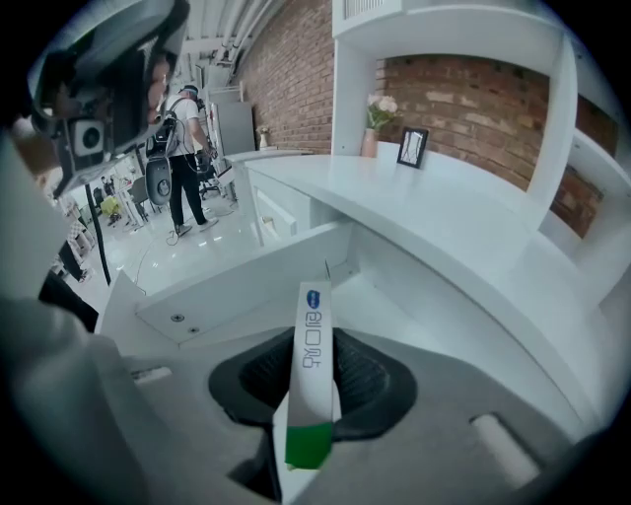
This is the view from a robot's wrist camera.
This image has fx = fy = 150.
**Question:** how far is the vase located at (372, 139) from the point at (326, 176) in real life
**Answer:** 63 cm

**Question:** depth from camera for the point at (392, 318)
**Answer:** 19 cm

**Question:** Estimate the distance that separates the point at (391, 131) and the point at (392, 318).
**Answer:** 86 cm

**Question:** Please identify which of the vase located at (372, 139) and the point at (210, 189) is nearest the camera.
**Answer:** the vase located at (372, 139)

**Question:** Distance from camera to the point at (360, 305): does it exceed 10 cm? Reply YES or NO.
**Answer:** YES

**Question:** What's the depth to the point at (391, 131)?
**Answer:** 59 cm

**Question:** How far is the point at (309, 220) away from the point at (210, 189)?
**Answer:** 350 cm

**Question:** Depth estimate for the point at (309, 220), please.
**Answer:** 22 cm

